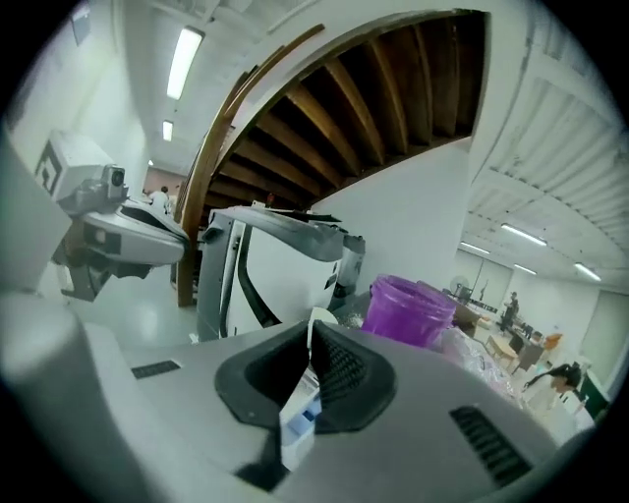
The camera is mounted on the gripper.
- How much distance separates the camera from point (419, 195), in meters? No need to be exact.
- 1.32 m
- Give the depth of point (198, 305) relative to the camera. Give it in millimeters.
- 687 mm
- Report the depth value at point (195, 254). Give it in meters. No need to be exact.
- 1.14 m
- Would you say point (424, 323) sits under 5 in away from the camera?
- no
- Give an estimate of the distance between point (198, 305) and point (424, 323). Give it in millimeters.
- 996 mm
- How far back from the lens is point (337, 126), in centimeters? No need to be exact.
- 101 cm
